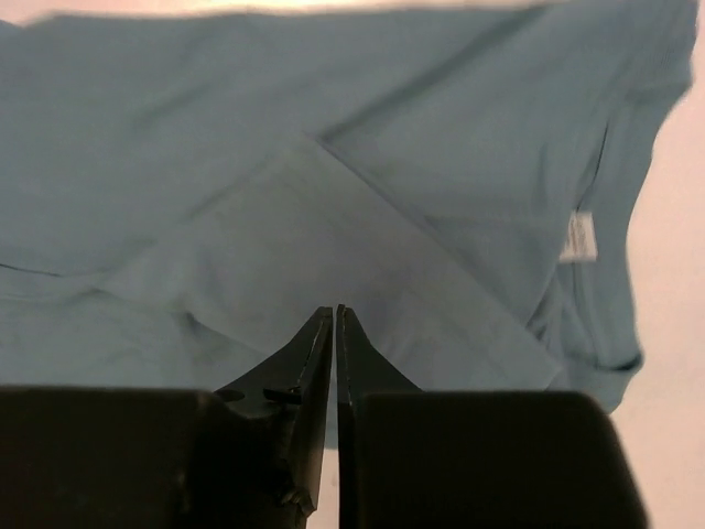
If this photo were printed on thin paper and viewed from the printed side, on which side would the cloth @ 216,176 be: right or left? Left.
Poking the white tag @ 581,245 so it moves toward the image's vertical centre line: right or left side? Right.
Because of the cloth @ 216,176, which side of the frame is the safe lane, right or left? Right.
